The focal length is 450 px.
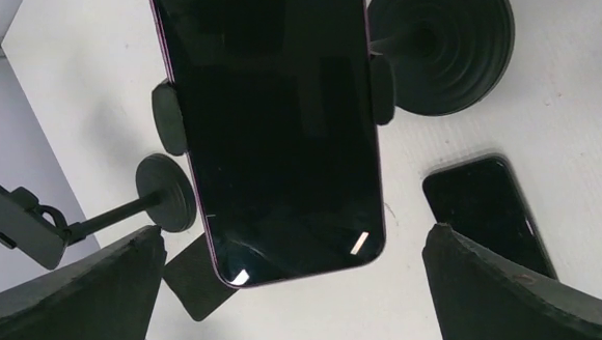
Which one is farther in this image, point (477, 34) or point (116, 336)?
point (477, 34)

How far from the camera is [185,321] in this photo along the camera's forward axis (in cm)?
73.5

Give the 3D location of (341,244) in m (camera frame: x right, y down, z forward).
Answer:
(0.016, 0.030, 0.180)

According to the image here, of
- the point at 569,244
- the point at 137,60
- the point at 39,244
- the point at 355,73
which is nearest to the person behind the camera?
the point at 355,73

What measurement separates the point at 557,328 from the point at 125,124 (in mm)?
657

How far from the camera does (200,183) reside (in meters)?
0.170

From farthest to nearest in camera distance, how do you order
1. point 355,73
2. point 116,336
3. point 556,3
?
point 556,3, point 355,73, point 116,336

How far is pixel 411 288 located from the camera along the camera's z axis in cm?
43.0

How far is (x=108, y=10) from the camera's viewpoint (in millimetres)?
588

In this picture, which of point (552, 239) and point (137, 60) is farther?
point (137, 60)

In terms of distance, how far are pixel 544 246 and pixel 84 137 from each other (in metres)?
0.695

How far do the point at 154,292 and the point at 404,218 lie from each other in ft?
1.020

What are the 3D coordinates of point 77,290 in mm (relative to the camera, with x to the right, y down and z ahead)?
(-45, 24, 89)

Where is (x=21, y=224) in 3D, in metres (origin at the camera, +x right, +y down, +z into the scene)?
(-0.318, 0.062, 0.504)

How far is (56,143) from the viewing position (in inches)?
32.66

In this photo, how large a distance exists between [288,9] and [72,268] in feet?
0.344

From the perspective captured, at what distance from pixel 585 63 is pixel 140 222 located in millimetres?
634

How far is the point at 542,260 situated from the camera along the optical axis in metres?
0.340

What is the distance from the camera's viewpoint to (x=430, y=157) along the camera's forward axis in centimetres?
37.5

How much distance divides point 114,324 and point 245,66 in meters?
0.095

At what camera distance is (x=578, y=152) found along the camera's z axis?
1.002ft

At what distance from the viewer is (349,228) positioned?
17.8cm

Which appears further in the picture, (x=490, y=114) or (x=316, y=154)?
(x=490, y=114)
